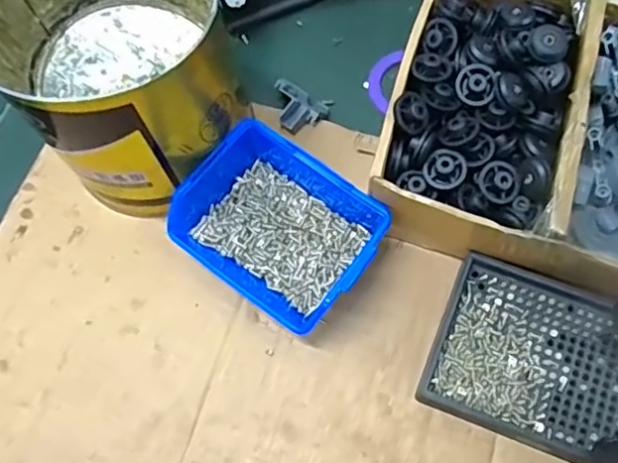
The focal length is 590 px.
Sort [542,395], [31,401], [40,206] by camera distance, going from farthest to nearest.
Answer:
1. [40,206]
2. [31,401]
3. [542,395]

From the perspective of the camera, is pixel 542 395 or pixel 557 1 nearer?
pixel 542 395

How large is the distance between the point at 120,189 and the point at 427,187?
17.6 cm

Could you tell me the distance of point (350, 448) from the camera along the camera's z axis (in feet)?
1.08

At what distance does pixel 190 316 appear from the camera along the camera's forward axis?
36.2 cm

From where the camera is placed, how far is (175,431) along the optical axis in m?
0.34

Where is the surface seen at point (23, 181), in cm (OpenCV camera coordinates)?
(-18.0, -3.2, 40.1)

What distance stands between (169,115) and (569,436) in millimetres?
287

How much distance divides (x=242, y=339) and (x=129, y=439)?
0.08 m

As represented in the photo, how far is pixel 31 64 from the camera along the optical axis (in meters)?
0.36

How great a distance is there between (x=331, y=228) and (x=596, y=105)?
6.78 inches

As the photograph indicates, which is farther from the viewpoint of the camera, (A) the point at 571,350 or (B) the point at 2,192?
(B) the point at 2,192

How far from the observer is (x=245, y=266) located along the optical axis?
1.179 feet

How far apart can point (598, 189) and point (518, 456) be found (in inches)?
6.03

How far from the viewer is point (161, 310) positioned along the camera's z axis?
14.33 inches

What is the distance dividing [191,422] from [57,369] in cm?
8.4

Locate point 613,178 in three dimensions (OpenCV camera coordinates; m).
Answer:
(0.167, -0.029, 0.310)

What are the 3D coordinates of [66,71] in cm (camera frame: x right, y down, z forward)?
(-14.1, -9.4, 36.8)

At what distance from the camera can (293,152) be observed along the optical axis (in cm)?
34.9

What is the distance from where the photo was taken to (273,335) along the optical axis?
35.6cm

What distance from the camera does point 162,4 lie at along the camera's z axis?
1.226ft

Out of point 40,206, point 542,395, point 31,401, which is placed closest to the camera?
point 542,395
